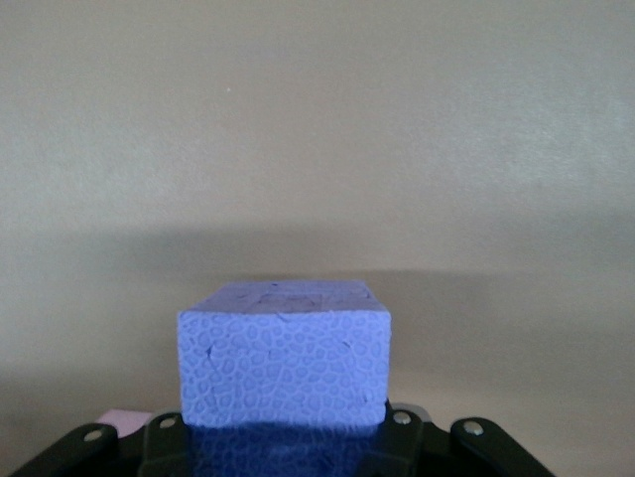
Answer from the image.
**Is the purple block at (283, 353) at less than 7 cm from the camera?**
nope

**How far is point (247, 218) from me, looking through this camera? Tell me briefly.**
The range from the camera to point (247, 218) is 23.4 cm.

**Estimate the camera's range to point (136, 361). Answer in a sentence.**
From the look of it, point (136, 361) is 25.3 cm from the camera.

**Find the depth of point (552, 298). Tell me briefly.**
The camera sees point (552, 298) at a depth of 21.8 cm.

